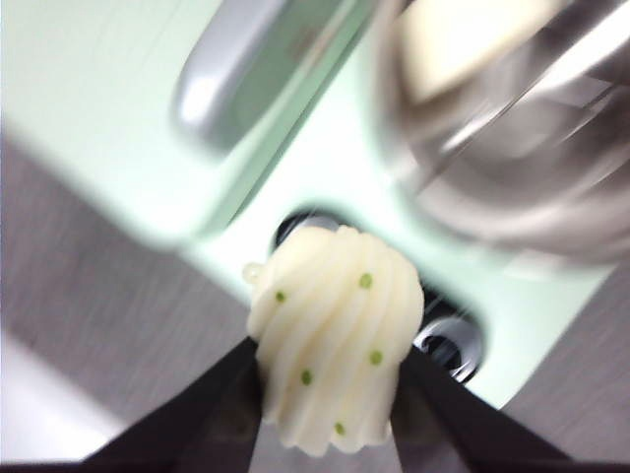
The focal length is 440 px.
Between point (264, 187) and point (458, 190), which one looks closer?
point (458, 190)

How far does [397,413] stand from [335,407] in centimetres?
1.5

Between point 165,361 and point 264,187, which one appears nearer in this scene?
point 264,187

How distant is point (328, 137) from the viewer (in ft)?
0.788

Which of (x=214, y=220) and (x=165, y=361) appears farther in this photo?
(x=165, y=361)

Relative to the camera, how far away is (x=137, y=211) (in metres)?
0.222

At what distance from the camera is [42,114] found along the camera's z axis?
8.73 inches

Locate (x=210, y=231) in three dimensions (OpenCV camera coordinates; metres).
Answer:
(-0.060, -0.002, 0.235)

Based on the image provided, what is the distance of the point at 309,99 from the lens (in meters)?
0.233

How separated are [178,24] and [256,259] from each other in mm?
123

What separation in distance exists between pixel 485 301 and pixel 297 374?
0.545 ft

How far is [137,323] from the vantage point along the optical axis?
313mm

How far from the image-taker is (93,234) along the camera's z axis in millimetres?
313

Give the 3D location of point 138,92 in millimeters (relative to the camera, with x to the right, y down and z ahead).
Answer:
(-88, -68, 214)

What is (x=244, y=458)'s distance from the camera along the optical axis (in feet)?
0.326

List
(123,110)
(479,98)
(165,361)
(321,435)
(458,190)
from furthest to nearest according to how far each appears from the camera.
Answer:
1. (165,361)
2. (123,110)
3. (479,98)
4. (458,190)
5. (321,435)

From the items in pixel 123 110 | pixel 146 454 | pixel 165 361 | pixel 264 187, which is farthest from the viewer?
pixel 165 361

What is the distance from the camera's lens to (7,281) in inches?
12.61

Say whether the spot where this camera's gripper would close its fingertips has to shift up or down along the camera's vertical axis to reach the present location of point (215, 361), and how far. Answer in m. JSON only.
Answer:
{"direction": "down", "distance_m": 0.058}

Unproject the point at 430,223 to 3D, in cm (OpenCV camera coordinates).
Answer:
(5.7, -0.6, 23.7)

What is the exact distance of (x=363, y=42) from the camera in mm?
235

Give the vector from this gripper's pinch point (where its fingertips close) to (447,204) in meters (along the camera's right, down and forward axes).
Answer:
(0.043, -0.040, 0.032)

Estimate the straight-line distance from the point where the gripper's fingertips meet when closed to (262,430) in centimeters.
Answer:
21.7

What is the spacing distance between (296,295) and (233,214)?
15.0 centimetres

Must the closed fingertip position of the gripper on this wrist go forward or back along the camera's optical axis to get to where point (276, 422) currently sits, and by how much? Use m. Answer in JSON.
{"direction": "back", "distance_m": 0.020}

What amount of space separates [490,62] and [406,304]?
0.121 metres
